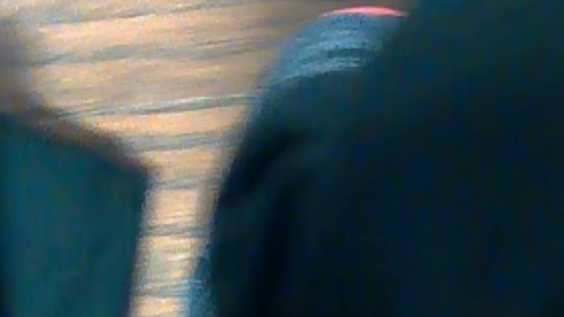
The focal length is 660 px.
| the spot at pixel [344, 150] range from camera | 5 in |
| the spot at pixel [405, 144] range from camera | 5 in |
| the spot at pixel [530, 130] range from camera | 5 in |
| the spot at pixel [211, 154] range from camera | 6 in |
| the spot at pixel [425, 180] range from camera | 5 in |
| the spot at pixel [449, 156] range from camera | 5 in |
| the spot at pixel [13, 33] z-depth | 7 in |
| est. distance the spot at pixel [211, 154] to the spot at pixel [449, 156] | 2 in |
